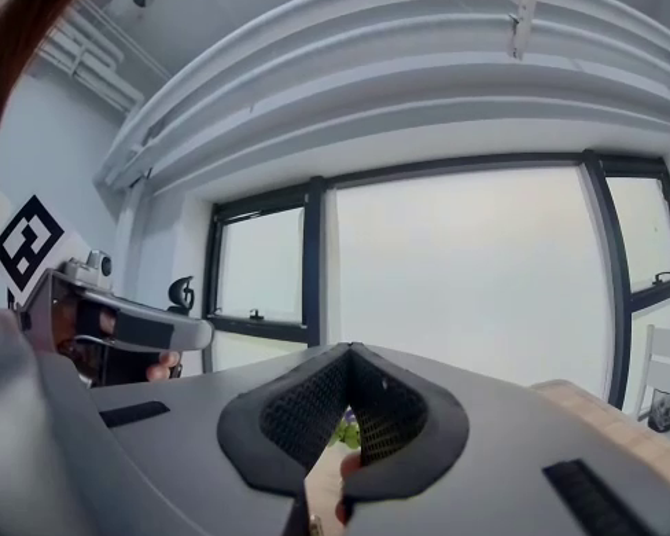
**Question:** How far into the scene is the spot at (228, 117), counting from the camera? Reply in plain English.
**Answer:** Somewhere near 84.3cm.

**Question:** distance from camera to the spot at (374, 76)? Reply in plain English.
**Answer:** It's 68.2cm away.

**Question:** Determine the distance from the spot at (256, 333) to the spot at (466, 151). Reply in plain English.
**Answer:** About 158.8cm, straight-line.

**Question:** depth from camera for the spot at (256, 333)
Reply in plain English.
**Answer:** I'd say 123.6cm.

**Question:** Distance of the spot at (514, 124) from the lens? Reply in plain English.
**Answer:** Looks like 59.3cm.

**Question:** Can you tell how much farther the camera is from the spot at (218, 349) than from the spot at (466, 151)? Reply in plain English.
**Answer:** Around 51.1cm, I think.

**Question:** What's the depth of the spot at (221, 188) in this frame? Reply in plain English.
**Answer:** 126.0cm from the camera.

